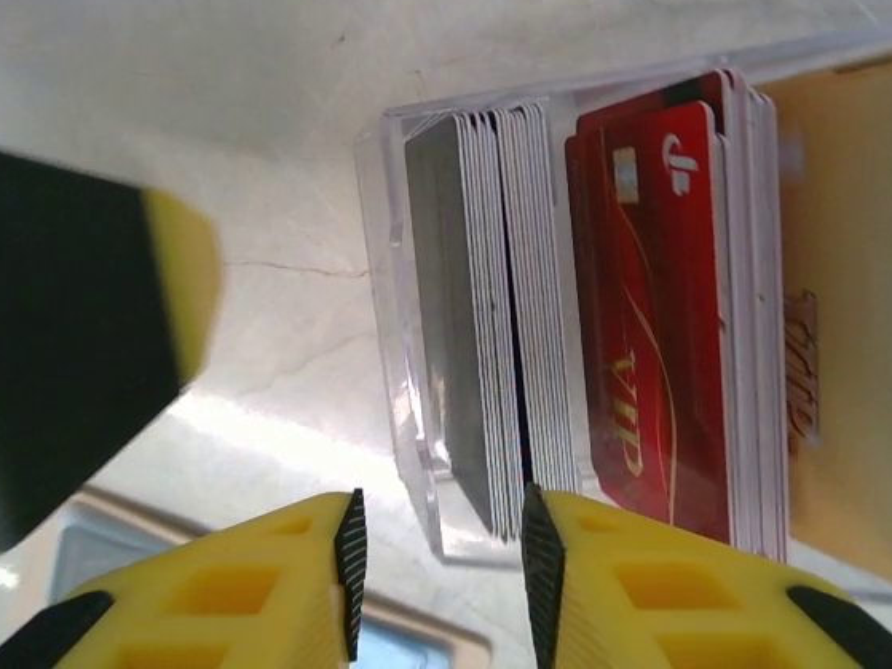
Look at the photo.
Prompt: To center the red card near x=648, y=368 on the gripper's axis, what sideways and vertical motion is required?
(A) right by 4.2 cm, up by 0.2 cm
(B) left by 4.2 cm, up by 0.2 cm
Response: A

Prompt: Is the gold-orange card near x=873, y=302 less than 3 cm from the gripper's fingertips?
(A) Yes
(B) No
Response: B

Prompt: Let me know the depth of the grey card near x=449, y=316.
(A) 23.2 cm
(B) 13.9 cm
Response: B

Prompt: Still short of the red card near x=648, y=368 after the jaws advance 2 cm straight ahead?
(A) Yes
(B) No
Response: A

Prompt: which direction should the robot hand go, and how much, to face the grey card near x=449, y=316 straight on
Use cm.
Response: Right by 0.2 cm, up by 0.6 cm

